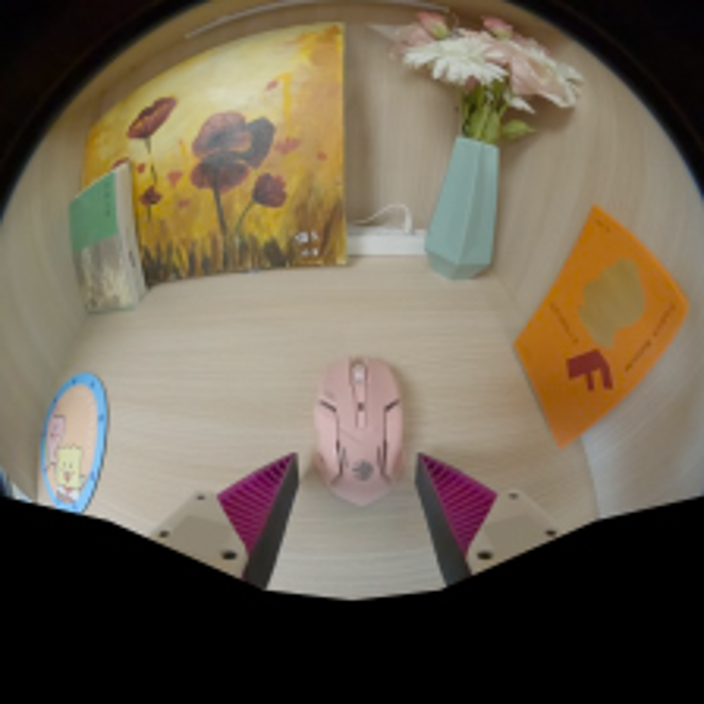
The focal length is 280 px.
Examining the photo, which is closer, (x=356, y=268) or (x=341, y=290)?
(x=341, y=290)

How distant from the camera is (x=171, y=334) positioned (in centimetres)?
28.9

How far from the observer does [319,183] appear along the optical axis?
11.38 inches

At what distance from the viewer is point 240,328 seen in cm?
29.5

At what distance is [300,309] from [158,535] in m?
0.281

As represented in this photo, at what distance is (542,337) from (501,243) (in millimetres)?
194

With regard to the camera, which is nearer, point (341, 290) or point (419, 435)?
point (419, 435)

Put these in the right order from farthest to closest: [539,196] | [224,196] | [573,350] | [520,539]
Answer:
[224,196], [539,196], [573,350], [520,539]

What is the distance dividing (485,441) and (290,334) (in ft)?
0.723

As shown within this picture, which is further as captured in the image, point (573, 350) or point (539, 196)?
point (539, 196)

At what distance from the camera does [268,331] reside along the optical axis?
29.2 cm

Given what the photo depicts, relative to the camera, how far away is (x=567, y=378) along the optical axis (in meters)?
0.191

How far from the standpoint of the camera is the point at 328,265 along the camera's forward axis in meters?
0.368

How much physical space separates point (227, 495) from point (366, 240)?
0.368 meters

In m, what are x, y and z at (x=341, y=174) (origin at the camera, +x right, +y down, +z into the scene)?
(-0.014, -0.213, 0.282)

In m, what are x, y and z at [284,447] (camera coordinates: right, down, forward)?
(-0.055, 0.078, 0.207)

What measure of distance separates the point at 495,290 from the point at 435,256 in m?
0.105

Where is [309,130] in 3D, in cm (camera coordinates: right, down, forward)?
(-5.1, -26.2, 24.4)

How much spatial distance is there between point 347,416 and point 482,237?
270 mm

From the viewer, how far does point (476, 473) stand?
0.191 m

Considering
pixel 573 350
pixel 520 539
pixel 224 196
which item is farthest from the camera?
pixel 224 196

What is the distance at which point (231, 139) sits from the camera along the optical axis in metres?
0.240

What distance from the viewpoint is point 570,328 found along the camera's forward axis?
0.188 meters
